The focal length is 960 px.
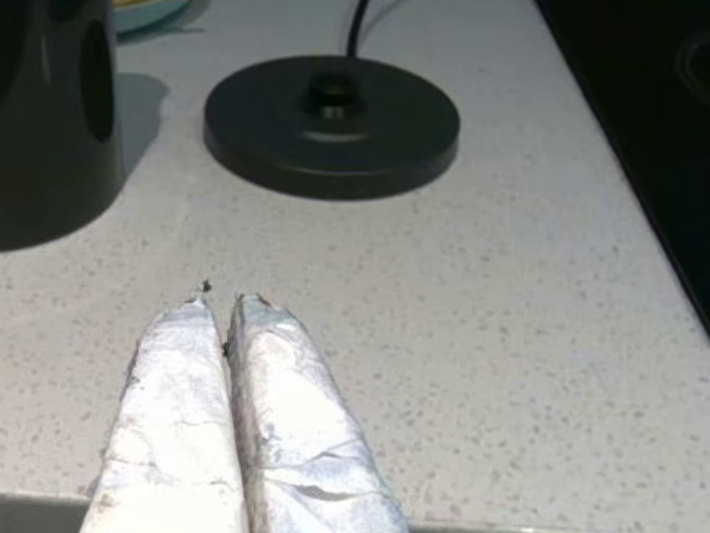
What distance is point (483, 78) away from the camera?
0.620 m

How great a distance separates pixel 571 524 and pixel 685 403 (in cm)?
8.5

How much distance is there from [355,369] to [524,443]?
0.235 feet

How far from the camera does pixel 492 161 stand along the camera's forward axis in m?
0.546

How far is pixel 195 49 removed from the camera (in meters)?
0.632

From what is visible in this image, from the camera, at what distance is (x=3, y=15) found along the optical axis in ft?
1.232

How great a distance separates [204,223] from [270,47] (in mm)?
201

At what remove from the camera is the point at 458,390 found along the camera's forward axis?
0.400m

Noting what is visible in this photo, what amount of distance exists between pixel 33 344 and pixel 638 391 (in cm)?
24.7

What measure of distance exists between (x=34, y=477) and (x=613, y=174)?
345mm

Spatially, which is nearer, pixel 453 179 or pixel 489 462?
pixel 489 462

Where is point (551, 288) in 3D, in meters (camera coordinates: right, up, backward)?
(0.085, -0.012, -0.462)

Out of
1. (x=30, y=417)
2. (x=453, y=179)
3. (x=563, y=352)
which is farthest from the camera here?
(x=453, y=179)

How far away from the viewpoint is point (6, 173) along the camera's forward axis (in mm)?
411

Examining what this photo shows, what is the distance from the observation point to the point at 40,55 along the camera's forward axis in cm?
39.6

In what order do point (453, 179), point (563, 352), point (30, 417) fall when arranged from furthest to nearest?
point (453, 179)
point (563, 352)
point (30, 417)

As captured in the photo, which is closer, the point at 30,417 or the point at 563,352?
the point at 30,417

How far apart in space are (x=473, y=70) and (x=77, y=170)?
0.921ft

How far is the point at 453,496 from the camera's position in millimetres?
354

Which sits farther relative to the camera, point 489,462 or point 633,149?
point 633,149

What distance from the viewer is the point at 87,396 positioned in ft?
1.218

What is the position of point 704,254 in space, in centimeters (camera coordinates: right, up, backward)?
(15.6, 0.3, -48.8)

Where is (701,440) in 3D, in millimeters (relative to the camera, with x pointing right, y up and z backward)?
(128, -68, -394)
